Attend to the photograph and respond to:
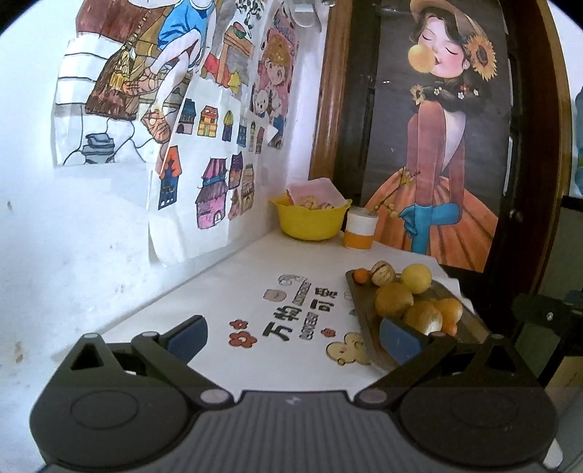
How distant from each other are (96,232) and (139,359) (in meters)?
0.203

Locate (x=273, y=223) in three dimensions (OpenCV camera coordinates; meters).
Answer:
(-0.057, -0.082, 0.765)

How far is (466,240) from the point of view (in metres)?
0.932

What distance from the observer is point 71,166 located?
0.541ft

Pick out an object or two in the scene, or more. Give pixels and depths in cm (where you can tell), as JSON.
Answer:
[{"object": "lemon", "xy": [416, 278], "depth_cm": 44.0}, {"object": "tray", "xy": [366, 313]}]

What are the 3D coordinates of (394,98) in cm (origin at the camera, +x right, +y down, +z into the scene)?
(38.7, -58.8, 86.1)

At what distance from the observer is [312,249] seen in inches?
25.60

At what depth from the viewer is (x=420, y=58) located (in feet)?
2.568

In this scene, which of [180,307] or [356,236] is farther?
[356,236]

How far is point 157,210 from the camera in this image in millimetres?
302

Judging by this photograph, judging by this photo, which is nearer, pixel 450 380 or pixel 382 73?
pixel 450 380

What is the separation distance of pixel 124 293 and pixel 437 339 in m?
0.308

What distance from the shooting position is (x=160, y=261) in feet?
1.011

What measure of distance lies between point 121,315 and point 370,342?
291mm

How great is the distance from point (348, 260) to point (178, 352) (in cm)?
53.1

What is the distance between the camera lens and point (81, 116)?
15.6 cm

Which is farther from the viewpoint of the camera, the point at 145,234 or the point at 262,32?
the point at 262,32

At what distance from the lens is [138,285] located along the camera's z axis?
0.290 m
